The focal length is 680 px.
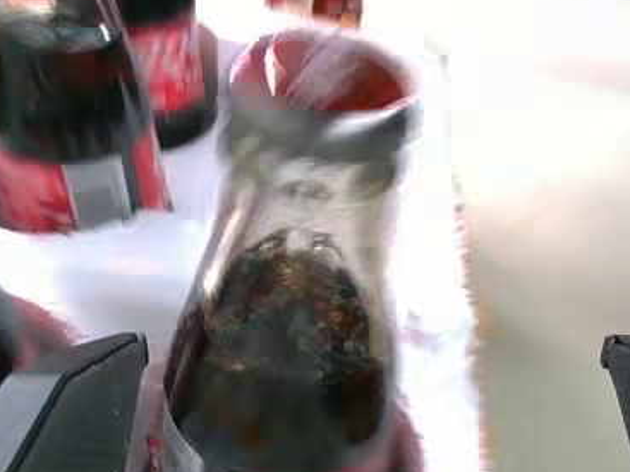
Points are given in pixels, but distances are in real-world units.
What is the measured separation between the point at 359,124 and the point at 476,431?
9.3 cm

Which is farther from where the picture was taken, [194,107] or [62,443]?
[194,107]

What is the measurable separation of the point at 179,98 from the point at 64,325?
0.122 metres

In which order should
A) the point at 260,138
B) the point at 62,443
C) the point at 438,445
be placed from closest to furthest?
the point at 62,443
the point at 260,138
the point at 438,445

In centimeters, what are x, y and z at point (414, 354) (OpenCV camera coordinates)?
(2.5, 3.0, 17.1)

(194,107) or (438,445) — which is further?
(194,107)

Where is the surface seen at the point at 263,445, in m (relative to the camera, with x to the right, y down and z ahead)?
(-0.009, 0.035, 0.112)

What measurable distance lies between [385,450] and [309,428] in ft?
0.097

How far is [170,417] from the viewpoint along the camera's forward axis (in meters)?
0.122

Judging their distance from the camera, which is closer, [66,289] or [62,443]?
[62,443]

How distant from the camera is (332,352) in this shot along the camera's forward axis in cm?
11.0

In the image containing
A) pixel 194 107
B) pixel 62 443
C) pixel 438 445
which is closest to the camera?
pixel 62 443

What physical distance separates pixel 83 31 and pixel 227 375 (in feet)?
0.360

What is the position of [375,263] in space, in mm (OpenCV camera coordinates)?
(10, 5, 113)

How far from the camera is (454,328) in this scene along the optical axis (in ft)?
0.582

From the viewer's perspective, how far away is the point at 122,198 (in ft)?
0.647

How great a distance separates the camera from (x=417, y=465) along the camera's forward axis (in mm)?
147

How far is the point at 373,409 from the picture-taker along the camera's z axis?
0.397 ft

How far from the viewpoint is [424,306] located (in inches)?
7.24

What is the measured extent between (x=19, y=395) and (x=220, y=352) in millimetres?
42

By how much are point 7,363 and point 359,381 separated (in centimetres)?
7.1

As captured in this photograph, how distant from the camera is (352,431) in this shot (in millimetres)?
117

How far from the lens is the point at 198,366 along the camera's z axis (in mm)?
114
